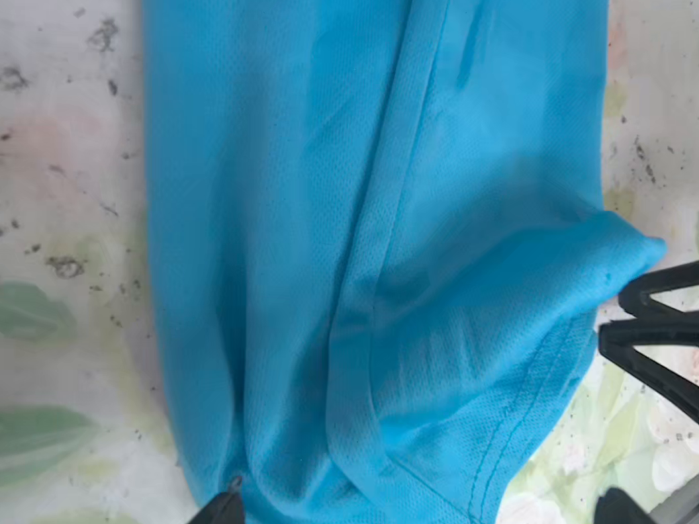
- How far away does the blue hem @ [476, 505] sit from the point where this was shot? Reply in plain English.
- About 16.8 cm.
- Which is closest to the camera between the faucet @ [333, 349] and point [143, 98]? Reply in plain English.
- No faucet in view, so I can't say.
- Is point [504, 472] nearer than 30 cm to the camera or not? Write 1 for yes and 0 for no.
- 1
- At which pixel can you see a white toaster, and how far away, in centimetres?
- I'd need a view that shows the white toaster, and this one doesn't.
